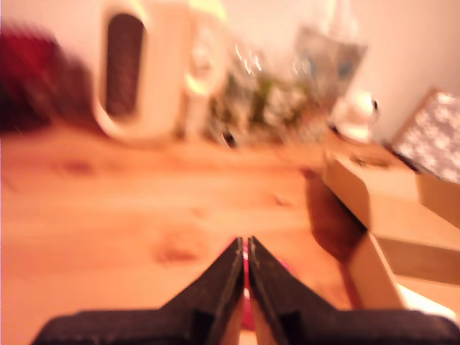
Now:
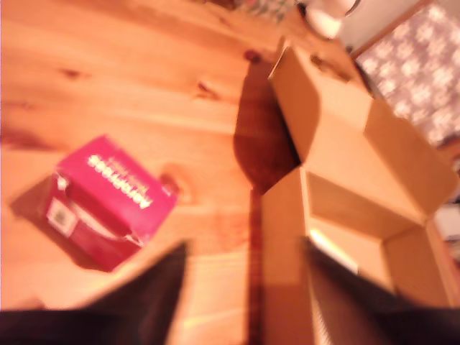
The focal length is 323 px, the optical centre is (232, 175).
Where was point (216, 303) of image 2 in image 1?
hidden
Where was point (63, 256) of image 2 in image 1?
hidden
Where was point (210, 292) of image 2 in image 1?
hidden
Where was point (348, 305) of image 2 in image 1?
on the gripper
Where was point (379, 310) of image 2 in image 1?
on the gripper
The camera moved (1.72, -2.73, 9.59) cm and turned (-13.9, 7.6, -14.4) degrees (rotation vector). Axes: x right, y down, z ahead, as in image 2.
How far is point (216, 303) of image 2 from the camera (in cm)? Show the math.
In image 1: hidden, so can't triangulate
Depth ~ 26.5 cm
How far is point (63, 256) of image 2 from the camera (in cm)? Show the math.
In image 1: hidden, so can't triangulate
Depth ~ 22.3 cm
